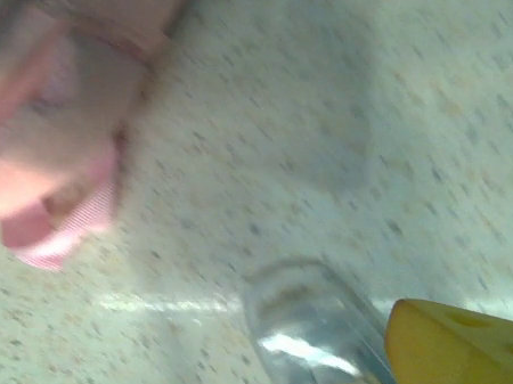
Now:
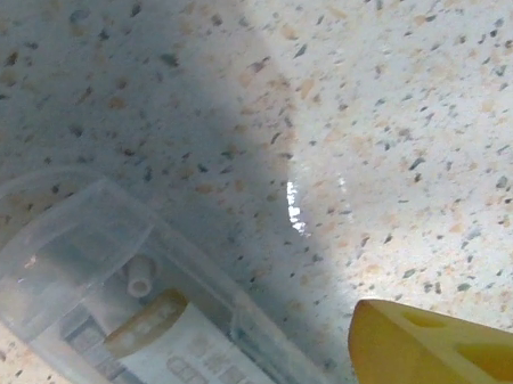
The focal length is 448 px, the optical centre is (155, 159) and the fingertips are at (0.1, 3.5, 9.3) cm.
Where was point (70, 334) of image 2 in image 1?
[294, 382]
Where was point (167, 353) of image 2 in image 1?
out of view
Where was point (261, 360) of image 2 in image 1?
out of view
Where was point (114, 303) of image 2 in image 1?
[330, 372]
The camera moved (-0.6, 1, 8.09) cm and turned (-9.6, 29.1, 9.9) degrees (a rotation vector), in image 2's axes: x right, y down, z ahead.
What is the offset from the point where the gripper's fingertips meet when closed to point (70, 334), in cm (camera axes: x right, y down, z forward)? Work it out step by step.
Same point in image 1: (294, 382)
Lens distortion: small
Without the rotation = (294, 382) rotated by (9.6, -29.1, -9.9) degrees = (87, 282)
Disparity in y = 282 - 334 = -52 px
Pixels from centre = 282 - 159 = 123 px
Depth = (focal length · move down - pixels from centre · move ahead) / disparity = (448 · 1 - 123 · 8.09) / (-52) = (448 - 995.07) / (-52) = -547.07 / (-52) = 10.5 cm
Right of the camera = (x - centre x) · depth / focal length = (70 - 155) · 10.5 / 448 = -2.0 cm
Down from the camera = (y - centre y) · depth / focal length = (334 - 159) · 10.5 / 448 = 4.1 cm
From the fingertips = (right, down, depth) - fingertips = (-2.0, 4.1, 10.5) - (0.1, 3.5, 9.3) = (-2.1, 0.6, 1.2) cm
Between the fingers? maybe
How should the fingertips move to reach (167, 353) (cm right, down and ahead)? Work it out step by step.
Same point in image 1: out of view, so can't triangulate
Depth by eye ≈ 10.2 cm
Right of the camera = (x - centre x) · depth / focal length = (167 - 155) · 10.2 / 448 = 0.3 cm
Down from the camera = (y - centre y) · depth / focal length = (353 - 159) · 10.2 / 448 = 4.4 cm
From the fingertips = (right, down, depth) - fingertips = (0.3, 4.4, 10.2) - (0.1, 3.5, 9.3) = (0.2, 0.9, 0.9) cm
Between the fingers? maybe
